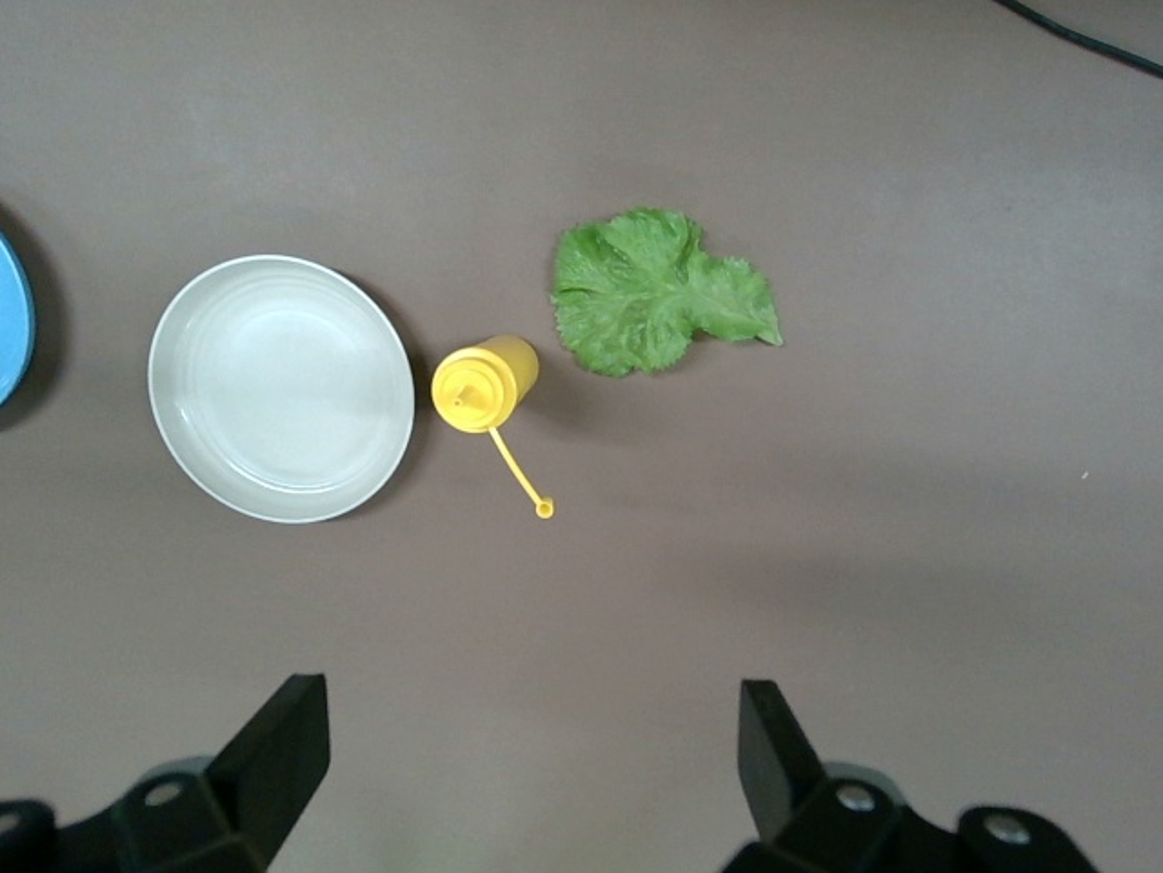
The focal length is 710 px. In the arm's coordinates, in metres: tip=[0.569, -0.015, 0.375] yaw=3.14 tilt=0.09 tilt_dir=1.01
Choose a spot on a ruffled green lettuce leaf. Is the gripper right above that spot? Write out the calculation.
Ruffled green lettuce leaf: pixel (655, 291)
Where the gripper would land: (589, 424)
Error right in the image ≈ 0.048 m
Error up in the image ≈ 0.097 m
Image right, in the arm's axes = (cos(yaw), sin(yaw)) = (cos(3.14), sin(3.14)) = (-1.000, 0.002)
Image up, in the arm's axes = (-sin(yaw), cos(yaw)) = (-0.002, -1.000)
Move = error right × image right + error up × image up = 0.048 × (-1.000, 0.002) + 0.097 × (-0.002, -1.000) = (-0.048, -0.097) m
Target = tip + move = (0.569, -0.015) + (-0.048, -0.097) = (0.521, -0.112) m
Distance to move = √((-0.048)² + (-0.097)²) = 0.108 m
Lined up (within 0.02 m)? 0.108 ≥ 0.02, so no
